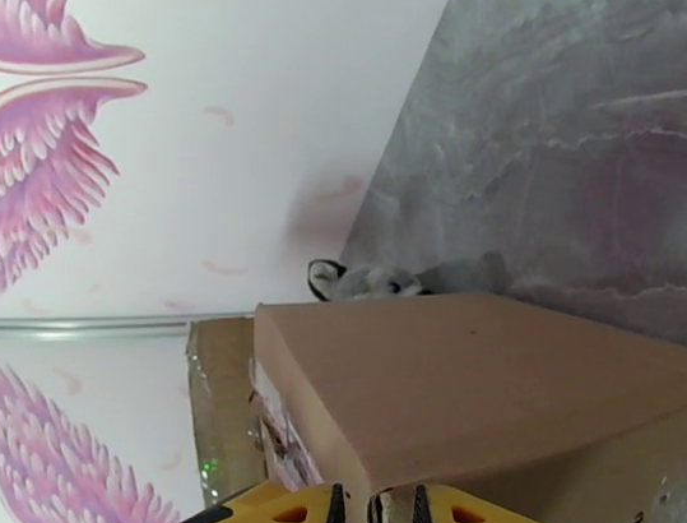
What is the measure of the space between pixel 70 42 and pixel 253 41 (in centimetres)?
17.2

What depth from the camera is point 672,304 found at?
0.213m

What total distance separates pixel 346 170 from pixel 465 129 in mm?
244

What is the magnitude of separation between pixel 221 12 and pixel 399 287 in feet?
0.944

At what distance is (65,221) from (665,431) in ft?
2.339

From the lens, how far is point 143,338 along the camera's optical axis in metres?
0.960

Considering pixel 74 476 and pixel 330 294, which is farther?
pixel 74 476

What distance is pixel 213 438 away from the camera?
0.516 metres

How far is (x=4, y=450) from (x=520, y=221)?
3.212ft

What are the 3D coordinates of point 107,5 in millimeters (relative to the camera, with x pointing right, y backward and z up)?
(-202, -379, 210)

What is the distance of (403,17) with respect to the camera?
43.8 cm

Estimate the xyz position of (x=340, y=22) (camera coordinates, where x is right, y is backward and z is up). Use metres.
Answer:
(-0.004, -0.436, 0.207)

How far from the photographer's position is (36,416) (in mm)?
853

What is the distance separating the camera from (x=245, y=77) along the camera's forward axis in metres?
0.483

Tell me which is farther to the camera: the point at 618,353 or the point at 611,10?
the point at 611,10

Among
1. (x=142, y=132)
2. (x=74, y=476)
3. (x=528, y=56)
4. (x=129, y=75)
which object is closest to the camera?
(x=528, y=56)

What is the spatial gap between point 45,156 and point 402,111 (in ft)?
1.337

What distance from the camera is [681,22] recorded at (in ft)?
0.613

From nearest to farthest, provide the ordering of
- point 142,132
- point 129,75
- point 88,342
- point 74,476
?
1. point 129,75
2. point 142,132
3. point 74,476
4. point 88,342

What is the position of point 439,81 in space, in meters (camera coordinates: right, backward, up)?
(0.084, -0.457, 0.161)

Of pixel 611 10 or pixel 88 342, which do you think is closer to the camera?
pixel 611 10

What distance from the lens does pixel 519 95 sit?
13.05 inches

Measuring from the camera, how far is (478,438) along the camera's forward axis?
0.420ft
